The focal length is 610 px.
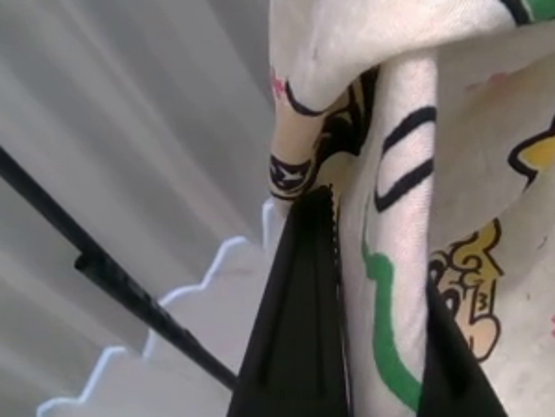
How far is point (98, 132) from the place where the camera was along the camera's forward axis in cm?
127.7

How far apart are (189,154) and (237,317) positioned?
0.42 meters

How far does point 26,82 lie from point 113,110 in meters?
0.18

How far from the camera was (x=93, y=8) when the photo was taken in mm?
1146

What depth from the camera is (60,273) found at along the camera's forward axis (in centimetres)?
136.0

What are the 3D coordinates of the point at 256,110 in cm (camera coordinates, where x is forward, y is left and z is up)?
(147.0, 4.9, 23.6)

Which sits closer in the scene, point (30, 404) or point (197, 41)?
point (197, 41)

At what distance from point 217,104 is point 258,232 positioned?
37.9 centimetres

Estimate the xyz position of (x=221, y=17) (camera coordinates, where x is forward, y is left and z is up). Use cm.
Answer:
(130.3, 11.9, 40.7)

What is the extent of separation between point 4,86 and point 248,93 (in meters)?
0.54

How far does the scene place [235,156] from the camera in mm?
1511

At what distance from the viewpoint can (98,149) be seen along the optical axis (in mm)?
1293

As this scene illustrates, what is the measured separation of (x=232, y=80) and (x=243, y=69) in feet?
0.12

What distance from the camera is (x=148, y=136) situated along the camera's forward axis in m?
1.35

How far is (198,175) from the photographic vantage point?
4.762 ft

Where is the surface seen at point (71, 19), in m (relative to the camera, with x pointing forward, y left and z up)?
(1.135, 0.383, 0.351)

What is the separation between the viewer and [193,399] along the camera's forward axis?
139.7 cm

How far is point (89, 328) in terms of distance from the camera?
1.48m

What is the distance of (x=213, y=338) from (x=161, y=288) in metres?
0.20
